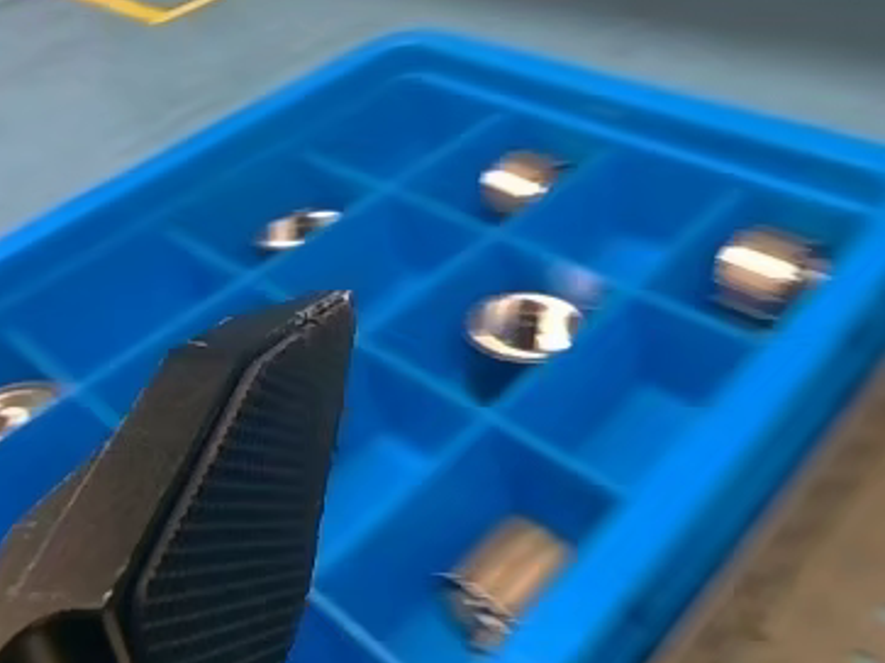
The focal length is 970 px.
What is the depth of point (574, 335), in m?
0.26
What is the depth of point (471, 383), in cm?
29.1
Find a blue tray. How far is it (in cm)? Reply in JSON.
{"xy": [418, 108], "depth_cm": 38.6}
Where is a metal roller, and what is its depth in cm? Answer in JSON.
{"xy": [515, 564], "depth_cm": 22.9}
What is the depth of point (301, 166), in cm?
35.8
